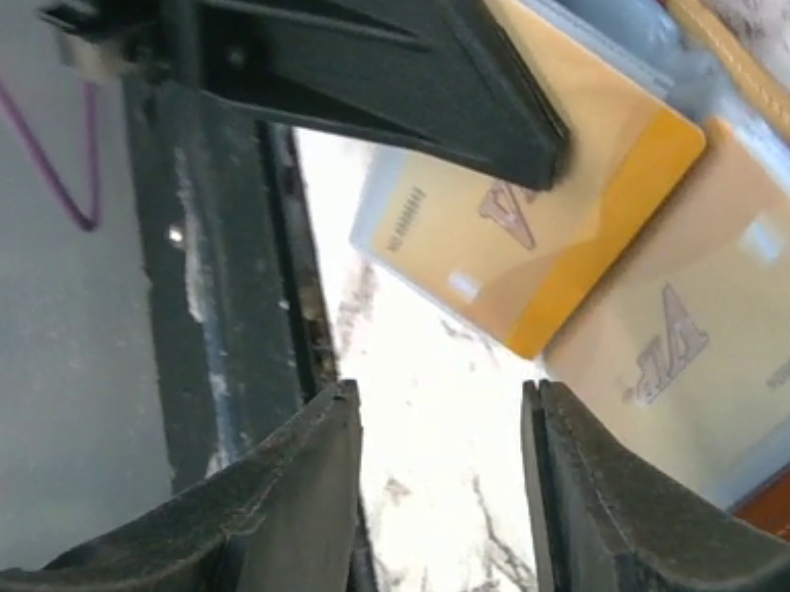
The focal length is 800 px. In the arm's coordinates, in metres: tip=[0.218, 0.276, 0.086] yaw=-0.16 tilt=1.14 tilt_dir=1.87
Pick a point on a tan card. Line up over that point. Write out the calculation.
Tan card: pixel (737, 321)
Going straight down, the gripper lands at: (625, 390)
Error right in the picture ~ 0.034 m
Error up in the picture ~ 0.015 m
Picture right, in the arm's axes = (cos(yaw), sin(yaw)) = (cos(-0.16), sin(-0.16)) = (0.987, -0.159)
Picture up, in the arm's axes = (-sin(yaw), cos(yaw)) = (0.159, 0.987)
Move = error right * picture right + error up * picture up = 0.034 * (0.987, -0.159) + 0.015 * (0.159, 0.987) = (0.036, 0.009) m
New position = tip + move = (0.218, 0.276) + (0.036, 0.009) = (0.254, 0.285) m
Distance to move = sqrt(0.036**2 + 0.009**2) = 0.037 m
Lined up to begin with (within 0.02 m)? 0.037 >= 0.02, so no
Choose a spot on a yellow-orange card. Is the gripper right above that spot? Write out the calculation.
Yellow-orange card: pixel (574, 209)
Going straight down, the gripper lands at: (625, 390)
Error right in the picture ~ 0.003 m
Error up in the picture ~ 0.040 m
Picture right, in the arm's axes = (cos(yaw), sin(yaw)) = (cos(-0.16), sin(-0.16)) = (0.987, -0.159)
Picture up, in the arm's axes = (-sin(yaw), cos(yaw)) = (0.159, 0.987)
Move = error right * picture right + error up * picture up = 0.003 * (0.987, -0.159) + 0.040 * (0.159, 0.987) = (0.009, 0.039) m
New position = tip + move = (0.218, 0.276) + (0.009, 0.039) = (0.227, 0.315) m
Distance to move = sqrt(0.009**2 + 0.039**2) = 0.040 m
Lined up (within 0.02 m)? 0.040 >= 0.02, so no
